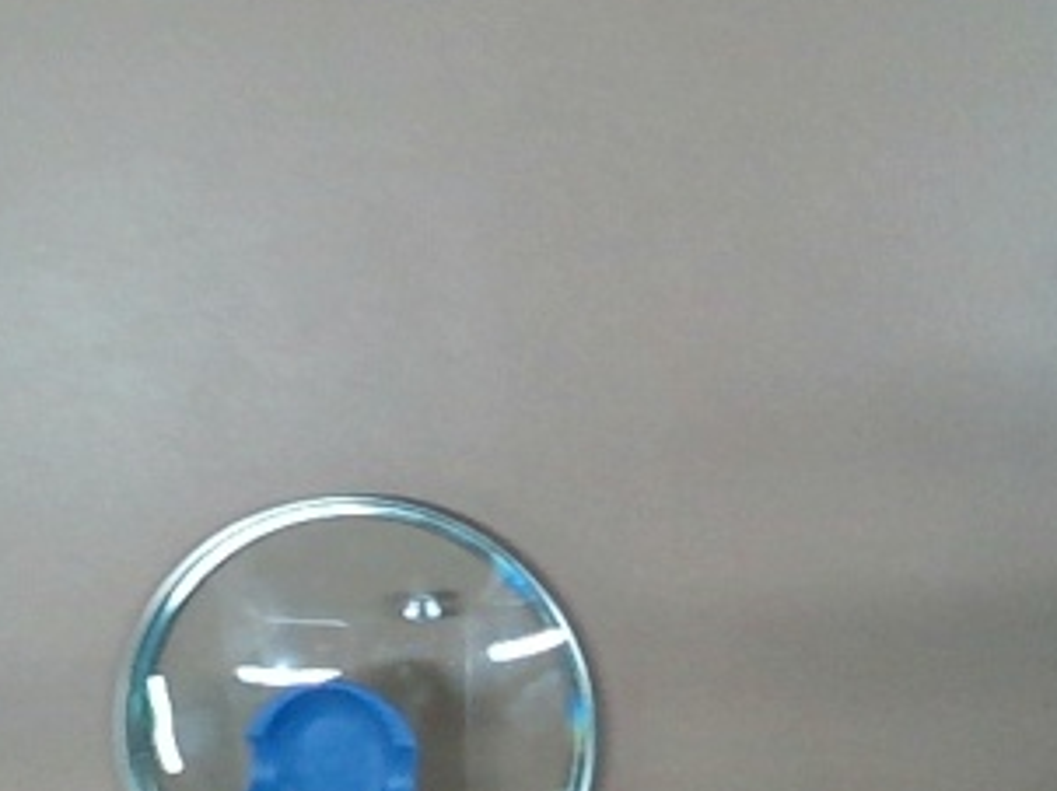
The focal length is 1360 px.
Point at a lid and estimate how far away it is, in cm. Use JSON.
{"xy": [365, 733], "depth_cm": 43.9}
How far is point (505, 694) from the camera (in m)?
0.487
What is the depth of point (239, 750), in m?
0.496
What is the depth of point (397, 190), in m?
0.479
